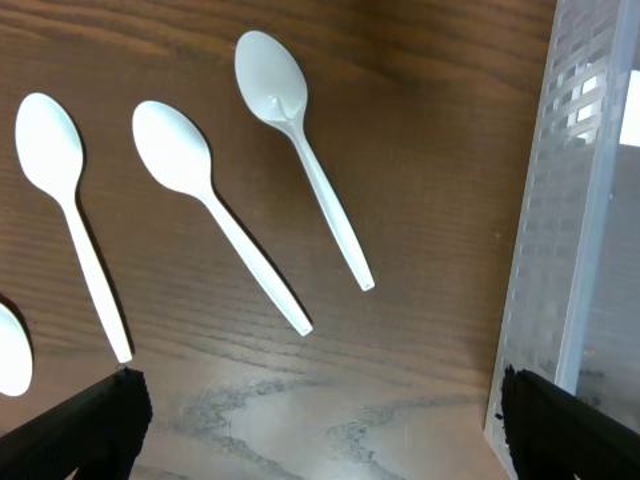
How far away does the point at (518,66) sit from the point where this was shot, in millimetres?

259

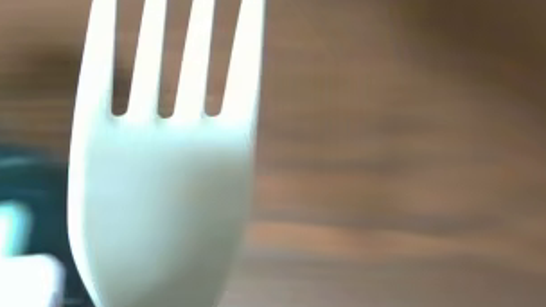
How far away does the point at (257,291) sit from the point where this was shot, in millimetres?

308

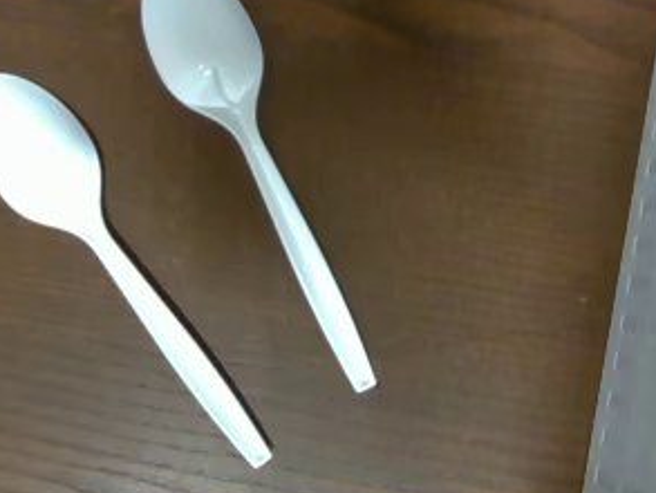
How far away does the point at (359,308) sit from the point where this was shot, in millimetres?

261

